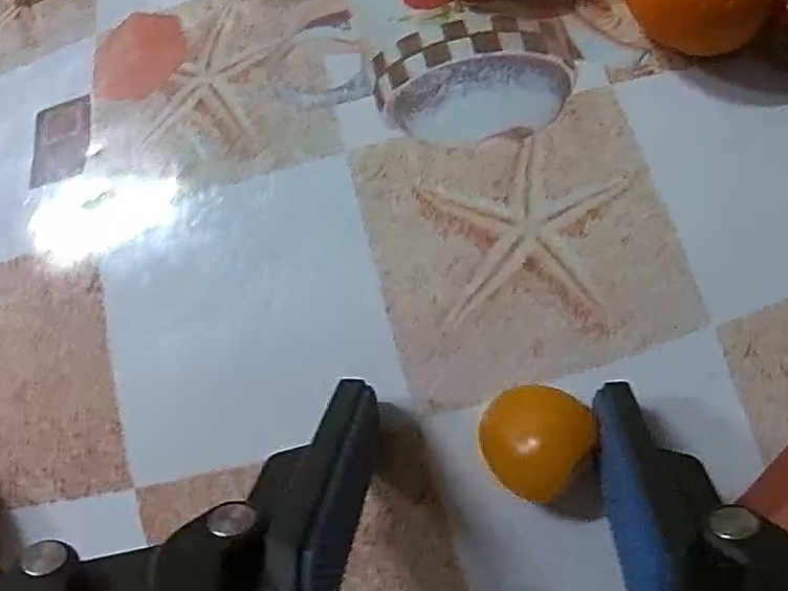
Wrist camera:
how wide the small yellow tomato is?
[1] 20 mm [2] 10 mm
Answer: [1] 20 mm
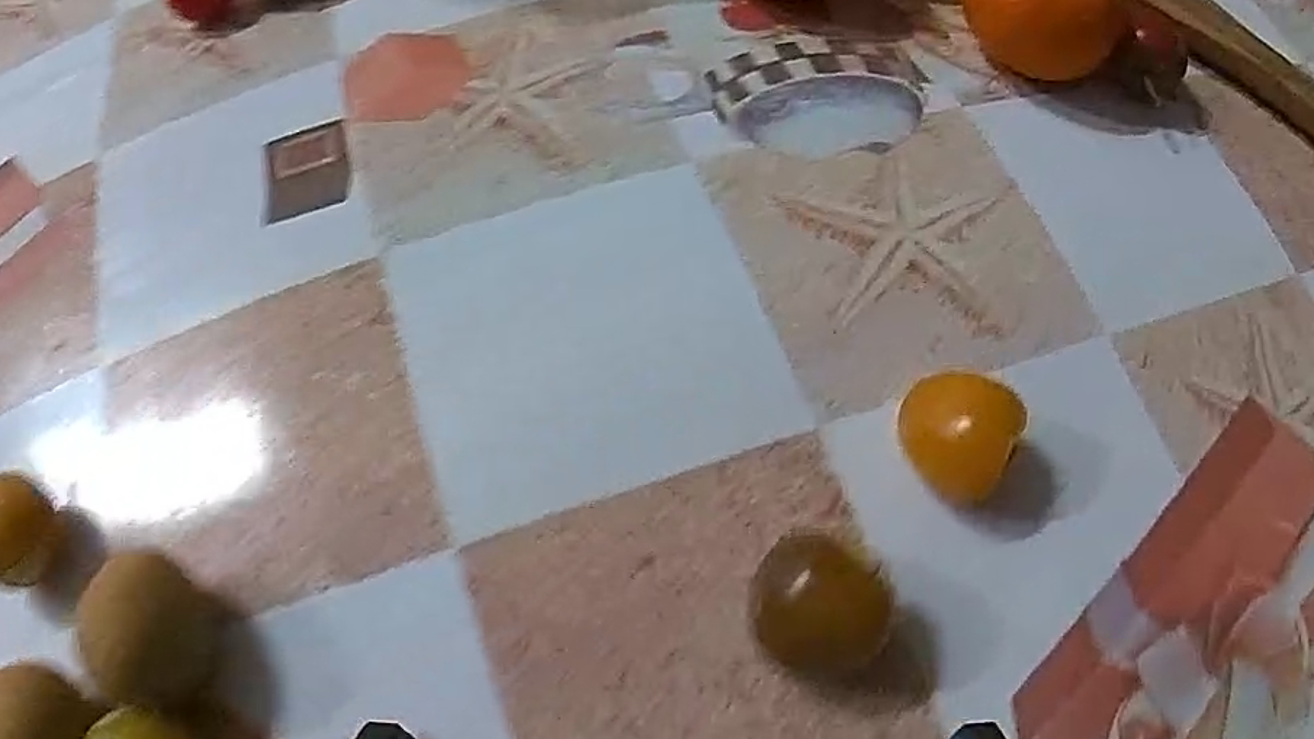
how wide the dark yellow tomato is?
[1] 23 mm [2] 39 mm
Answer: [1] 23 mm
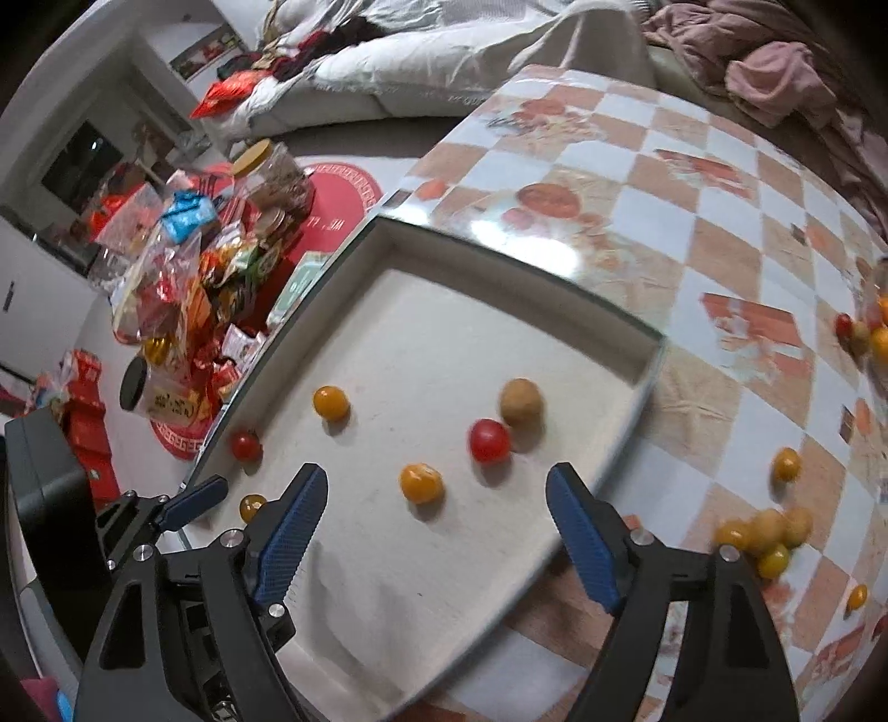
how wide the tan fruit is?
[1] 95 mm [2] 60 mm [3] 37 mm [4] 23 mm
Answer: [4] 23 mm
